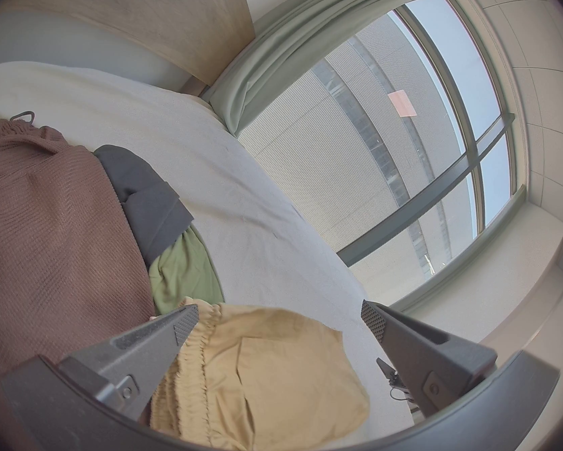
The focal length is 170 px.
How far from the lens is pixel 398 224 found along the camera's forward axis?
1.244 m

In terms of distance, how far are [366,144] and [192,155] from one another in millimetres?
1117

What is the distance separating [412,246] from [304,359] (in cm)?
165.1

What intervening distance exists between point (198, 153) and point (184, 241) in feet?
1.007

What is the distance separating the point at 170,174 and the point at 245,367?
1.010 ft

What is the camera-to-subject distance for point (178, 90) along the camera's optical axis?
1.975 ft

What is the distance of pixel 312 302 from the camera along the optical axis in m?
0.453

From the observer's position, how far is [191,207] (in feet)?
0.897

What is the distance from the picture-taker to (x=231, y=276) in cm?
26.6

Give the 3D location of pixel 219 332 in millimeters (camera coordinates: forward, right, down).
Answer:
(130, -52, 91)

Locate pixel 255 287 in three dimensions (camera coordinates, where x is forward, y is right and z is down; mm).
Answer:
(302, -47, 111)

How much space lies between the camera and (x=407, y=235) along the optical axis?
1.331 m

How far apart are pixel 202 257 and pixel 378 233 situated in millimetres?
1447

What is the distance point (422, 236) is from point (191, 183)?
1.812 m

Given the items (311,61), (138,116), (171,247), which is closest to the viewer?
(171,247)

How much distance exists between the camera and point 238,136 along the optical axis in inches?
37.26

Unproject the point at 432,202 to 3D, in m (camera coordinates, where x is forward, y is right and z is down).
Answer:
(1.126, 1.210, -0.173)

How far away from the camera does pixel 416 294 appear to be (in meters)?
1.486

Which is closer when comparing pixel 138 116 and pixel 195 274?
pixel 195 274

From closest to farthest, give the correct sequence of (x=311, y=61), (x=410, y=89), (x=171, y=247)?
(x=171, y=247) < (x=311, y=61) < (x=410, y=89)

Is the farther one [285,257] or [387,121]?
[387,121]

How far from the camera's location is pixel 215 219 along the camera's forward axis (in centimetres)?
31.7

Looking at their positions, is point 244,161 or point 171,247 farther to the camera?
point 244,161
